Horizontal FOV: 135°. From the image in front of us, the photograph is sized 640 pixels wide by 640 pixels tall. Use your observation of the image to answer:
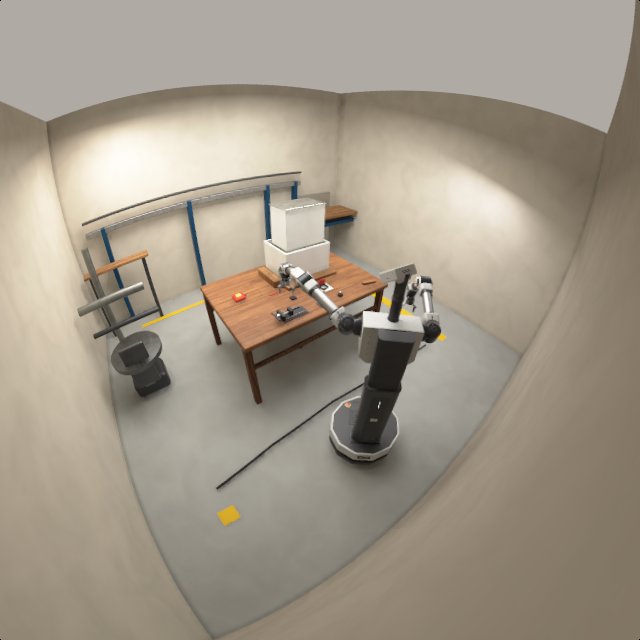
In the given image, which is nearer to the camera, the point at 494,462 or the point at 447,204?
the point at 494,462

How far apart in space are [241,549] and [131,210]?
3.792 metres

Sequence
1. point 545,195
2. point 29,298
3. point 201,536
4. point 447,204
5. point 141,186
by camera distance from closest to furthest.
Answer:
point 29,298 → point 201,536 → point 545,195 → point 141,186 → point 447,204

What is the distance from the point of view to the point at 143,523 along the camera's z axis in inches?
53.22

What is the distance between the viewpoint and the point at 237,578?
3.962 ft

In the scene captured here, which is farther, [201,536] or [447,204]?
[447,204]

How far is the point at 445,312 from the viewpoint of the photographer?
369.2cm

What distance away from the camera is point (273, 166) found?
12.047ft

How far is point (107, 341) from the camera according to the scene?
9.680 feet

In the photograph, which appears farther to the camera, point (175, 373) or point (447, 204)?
point (447, 204)

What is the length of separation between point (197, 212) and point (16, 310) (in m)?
2.857

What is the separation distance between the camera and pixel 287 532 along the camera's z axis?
1535 millimetres

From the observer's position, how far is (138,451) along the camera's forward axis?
1887 millimetres

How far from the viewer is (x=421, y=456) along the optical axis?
6.668 ft

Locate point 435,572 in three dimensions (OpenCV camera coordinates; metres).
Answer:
(0.199, 0.435, 0.294)

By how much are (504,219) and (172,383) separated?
4.199 m

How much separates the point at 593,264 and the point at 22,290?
3105 mm

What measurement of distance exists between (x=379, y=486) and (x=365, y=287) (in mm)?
1817

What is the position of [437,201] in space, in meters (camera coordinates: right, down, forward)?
(1.593, -1.607, 3.220)

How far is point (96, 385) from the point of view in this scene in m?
1.961

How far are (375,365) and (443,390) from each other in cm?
165.4

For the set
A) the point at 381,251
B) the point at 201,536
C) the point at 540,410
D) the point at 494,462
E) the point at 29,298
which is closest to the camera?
the point at 540,410

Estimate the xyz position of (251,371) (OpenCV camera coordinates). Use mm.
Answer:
(-557, 419, 2143)
